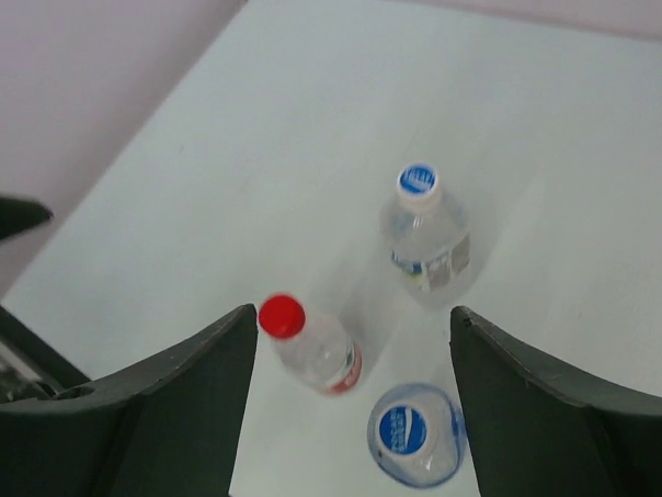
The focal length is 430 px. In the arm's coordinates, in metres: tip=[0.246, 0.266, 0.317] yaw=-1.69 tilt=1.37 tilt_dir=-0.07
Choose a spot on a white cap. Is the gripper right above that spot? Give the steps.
White cap: at (420, 192)
Going straight down, the gripper lands at: (407, 387)
Error right in the image ≈ 0.020 m
Error up in the image ≈ 0.124 m
Image right, in the arm's axes = (cos(yaw), sin(yaw)) = (cos(-1.69), sin(-1.69)) = (-0.119, -0.993)
Image up, in the arm's axes = (-sin(yaw), cos(yaw)) = (0.993, -0.119)
Move = error right × image right + error up × image up = 0.020 × (-0.119, -0.993) + 0.124 × (0.993, -0.119) = (0.121, -0.035) m
Goal = tip + move = (0.246, 0.266) + (0.121, -0.035) = (0.367, 0.231) m
Length of the move = √(0.121² + (-0.035)²) = 0.126 m
Lined up (within 0.02 m)? 0.126 ≥ 0.02, so no
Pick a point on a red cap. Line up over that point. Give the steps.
Red cap: at (281, 315)
Going straight down, the gripper lands at: (407, 387)
Error right in the image ≈ -0.084 m
Error up in the image ≈ 0.053 m
Image right, in the arm's axes = (cos(yaw), sin(yaw)) = (cos(-1.69), sin(-1.69)) = (-0.119, -0.993)
Image up, in the arm's axes = (-sin(yaw), cos(yaw)) = (0.993, -0.119)
Move = error right × image right + error up × image up = -0.084 × (-0.119, -0.993) + 0.053 × (0.993, -0.119) = (0.063, 0.077) m
Goal = tip + move = (0.246, 0.266) + (0.063, 0.077) = (0.309, 0.343) m
Length of the move = √(0.063² + 0.077²) = 0.099 m
Lined up to begin with (within 0.02 m)? 0.099 ≥ 0.02, so no
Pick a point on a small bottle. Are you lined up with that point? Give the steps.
Small bottle: at (312, 345)
Going straight down, the gripper lands at: (407, 387)
Error right in the image ≈ -0.078 m
Error up in the image ≈ 0.045 m
Image right, in the arm's axes = (cos(yaw), sin(yaw)) = (cos(-1.69), sin(-1.69)) = (-0.119, -0.993)
Image up, in the arm's axes = (-sin(yaw), cos(yaw)) = (0.993, -0.119)
Move = error right × image right + error up × image up = -0.078 × (-0.119, -0.993) + 0.045 × (0.993, -0.119) = (0.054, 0.072) m
Goal = tip + move = (0.246, 0.266) + (0.054, 0.072) = (0.300, 0.338) m
Length of the move = √(0.054² + 0.072²) = 0.090 m
Lined up (within 0.02 m)? 0.090 ≥ 0.02, so no
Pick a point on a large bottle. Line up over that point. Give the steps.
Large bottle: at (422, 222)
Going straight down, the gripper lands at: (407, 387)
Error right in the image ≈ 0.018 m
Error up in the image ≈ 0.119 m
Image right, in the arm's axes = (cos(yaw), sin(yaw)) = (cos(-1.69), sin(-1.69)) = (-0.119, -0.993)
Image up, in the arm's axes = (-sin(yaw), cos(yaw)) = (0.993, -0.119)
Move = error right × image right + error up × image up = 0.018 × (-0.119, -0.993) + 0.119 × (0.993, -0.119) = (0.116, -0.032) m
Goal = tip + move = (0.246, 0.266) + (0.116, -0.032) = (0.362, 0.234) m
Length of the move = √(0.116² + (-0.032)²) = 0.120 m
Lined up to begin with (within 0.02 m)? 0.120 ≥ 0.02, so no
